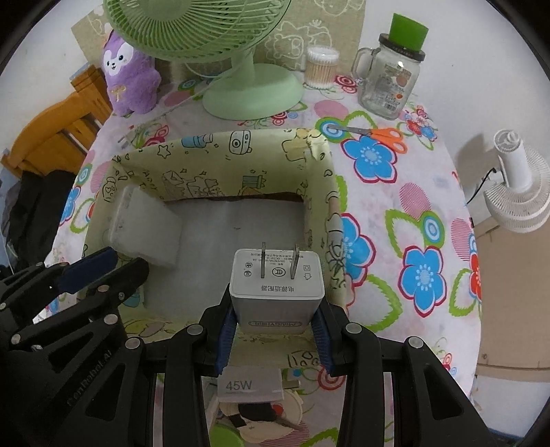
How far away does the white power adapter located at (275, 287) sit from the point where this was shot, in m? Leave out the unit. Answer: 0.085
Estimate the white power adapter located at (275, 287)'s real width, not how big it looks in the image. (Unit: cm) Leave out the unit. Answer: 4.0
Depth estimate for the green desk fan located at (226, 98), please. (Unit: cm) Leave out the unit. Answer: 28.1
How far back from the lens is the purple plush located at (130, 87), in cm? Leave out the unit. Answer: 25.3
